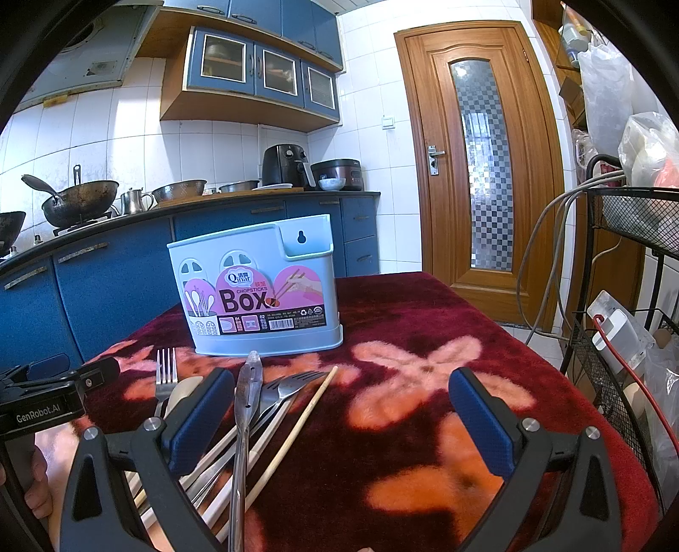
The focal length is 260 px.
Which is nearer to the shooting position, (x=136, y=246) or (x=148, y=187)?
(x=136, y=246)

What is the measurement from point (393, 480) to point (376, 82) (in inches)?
75.25

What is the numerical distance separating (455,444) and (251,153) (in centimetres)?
165.6

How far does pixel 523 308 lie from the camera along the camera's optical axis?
4.137 ft

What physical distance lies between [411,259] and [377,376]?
1.48 m

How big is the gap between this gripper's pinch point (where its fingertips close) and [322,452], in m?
0.06

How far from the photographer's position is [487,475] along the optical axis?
0.10 meters

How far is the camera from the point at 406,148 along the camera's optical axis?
1371mm

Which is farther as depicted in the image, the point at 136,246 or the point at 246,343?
the point at 136,246

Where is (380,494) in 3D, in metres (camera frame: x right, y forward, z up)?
(0.021, 0.106, -0.105)

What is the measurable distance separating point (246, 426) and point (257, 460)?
0.03m

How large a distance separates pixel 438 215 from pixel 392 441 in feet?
4.88

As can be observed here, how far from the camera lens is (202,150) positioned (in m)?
1.08

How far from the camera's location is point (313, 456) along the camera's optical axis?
13.8 centimetres

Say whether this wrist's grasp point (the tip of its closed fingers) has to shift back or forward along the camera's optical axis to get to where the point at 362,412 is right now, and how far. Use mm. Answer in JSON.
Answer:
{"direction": "forward", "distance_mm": 44}

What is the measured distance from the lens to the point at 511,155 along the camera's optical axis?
104.0cm

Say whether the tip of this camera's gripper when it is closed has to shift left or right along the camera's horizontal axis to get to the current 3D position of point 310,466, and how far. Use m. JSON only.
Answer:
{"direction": "left", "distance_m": 0.019}

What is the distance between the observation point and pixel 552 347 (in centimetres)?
105.4

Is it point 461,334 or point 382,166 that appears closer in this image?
point 461,334

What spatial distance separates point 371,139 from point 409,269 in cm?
88.9

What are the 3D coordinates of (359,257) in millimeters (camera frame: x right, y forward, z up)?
(109, 1505, 216)

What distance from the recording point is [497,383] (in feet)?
0.58

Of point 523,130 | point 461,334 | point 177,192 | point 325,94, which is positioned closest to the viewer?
point 461,334

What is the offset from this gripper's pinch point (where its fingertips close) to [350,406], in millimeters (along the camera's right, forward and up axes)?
(6, 53, -46)

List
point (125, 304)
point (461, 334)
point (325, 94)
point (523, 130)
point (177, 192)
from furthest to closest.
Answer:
point (325, 94) > point (523, 130) > point (177, 192) > point (125, 304) > point (461, 334)

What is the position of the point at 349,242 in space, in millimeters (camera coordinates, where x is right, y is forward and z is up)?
(46, 1390, 285)

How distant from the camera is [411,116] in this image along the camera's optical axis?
1.26m
